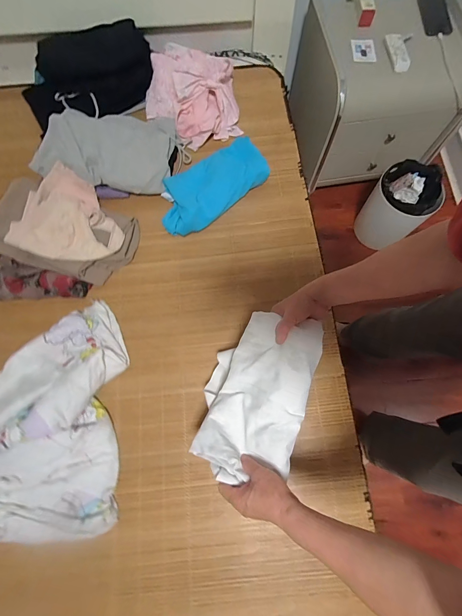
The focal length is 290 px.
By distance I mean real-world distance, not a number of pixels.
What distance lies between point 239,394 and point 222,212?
0.476 metres

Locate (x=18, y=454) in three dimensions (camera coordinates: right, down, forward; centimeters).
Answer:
(-42.1, 28.9, 57.7)

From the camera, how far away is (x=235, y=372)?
55.0cm

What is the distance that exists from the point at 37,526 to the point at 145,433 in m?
0.247

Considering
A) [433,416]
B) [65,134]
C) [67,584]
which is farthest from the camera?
[433,416]

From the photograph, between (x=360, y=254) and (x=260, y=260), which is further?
(x=360, y=254)

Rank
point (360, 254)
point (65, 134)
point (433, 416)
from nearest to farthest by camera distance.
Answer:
point (65, 134)
point (433, 416)
point (360, 254)

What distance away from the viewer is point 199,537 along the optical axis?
0.579m

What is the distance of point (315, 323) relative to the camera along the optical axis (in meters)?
0.508

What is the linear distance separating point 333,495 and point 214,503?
243 millimetres

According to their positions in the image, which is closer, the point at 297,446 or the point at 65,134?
the point at 297,446

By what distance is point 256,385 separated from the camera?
20.68 inches

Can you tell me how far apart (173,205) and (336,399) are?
0.625m

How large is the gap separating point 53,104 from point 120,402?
2.758 feet

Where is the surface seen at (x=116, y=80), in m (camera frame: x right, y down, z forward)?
(-0.316, -0.628, 0.803)

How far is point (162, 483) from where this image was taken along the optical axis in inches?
23.86

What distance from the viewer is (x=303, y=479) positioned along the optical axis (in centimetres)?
60.3

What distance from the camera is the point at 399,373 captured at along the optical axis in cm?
104.8

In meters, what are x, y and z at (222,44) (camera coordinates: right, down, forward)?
(-0.028, -0.841, 0.930)

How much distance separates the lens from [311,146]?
106.8 centimetres

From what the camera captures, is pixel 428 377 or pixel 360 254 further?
pixel 360 254

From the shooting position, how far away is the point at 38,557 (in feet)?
1.804

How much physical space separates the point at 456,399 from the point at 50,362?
121.1cm
